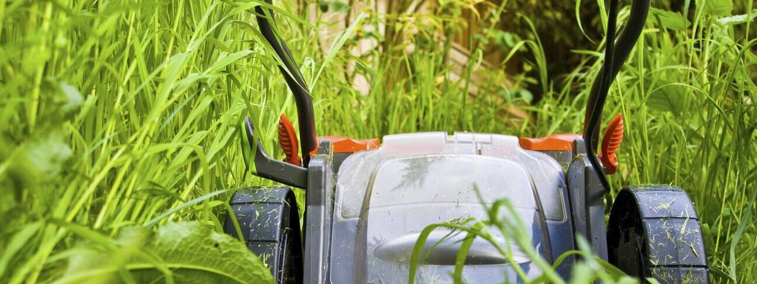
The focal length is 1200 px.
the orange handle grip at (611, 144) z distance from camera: 1011 mm
